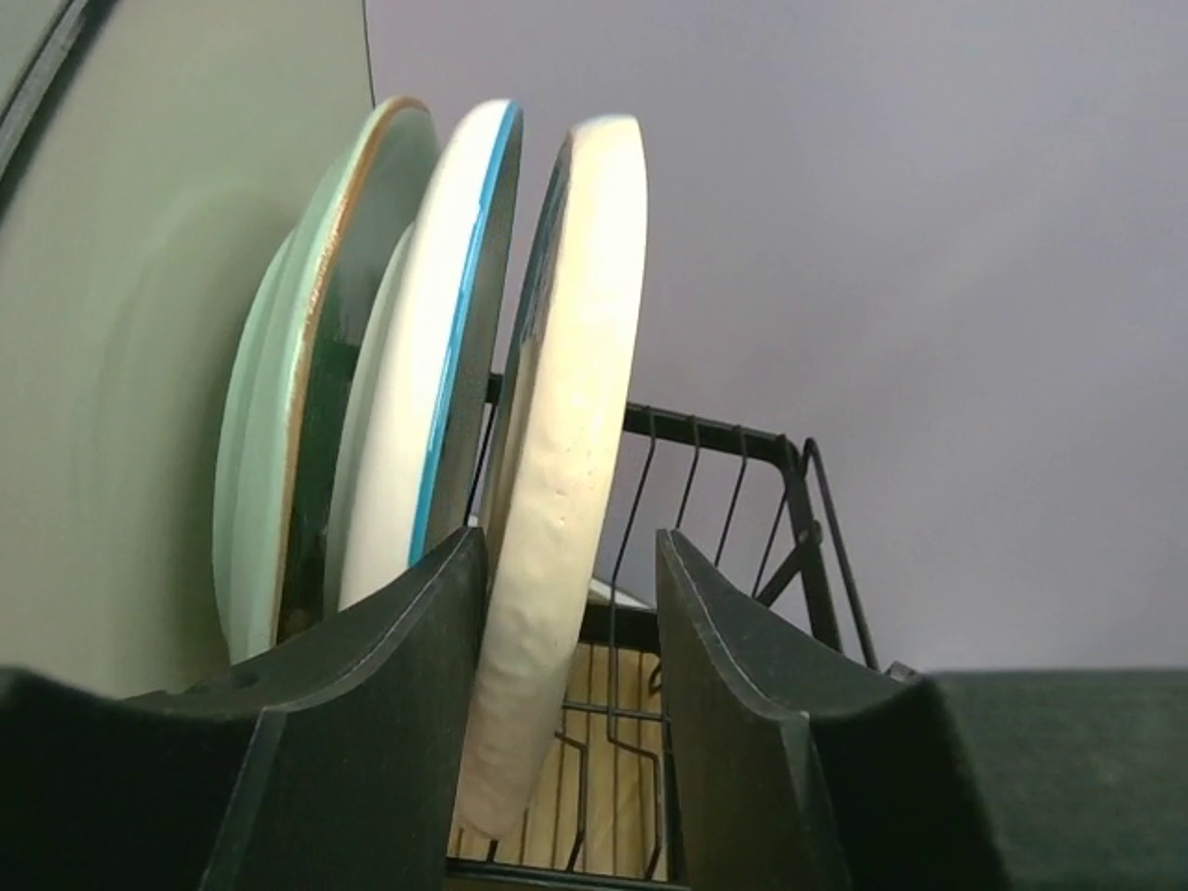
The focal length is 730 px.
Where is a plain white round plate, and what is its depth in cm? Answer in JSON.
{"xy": [559, 422], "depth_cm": 12.6}
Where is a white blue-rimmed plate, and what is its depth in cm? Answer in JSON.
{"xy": [418, 453], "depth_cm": 12.4}
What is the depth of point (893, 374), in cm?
44.3
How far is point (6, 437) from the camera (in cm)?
9.4
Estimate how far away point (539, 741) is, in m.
0.141
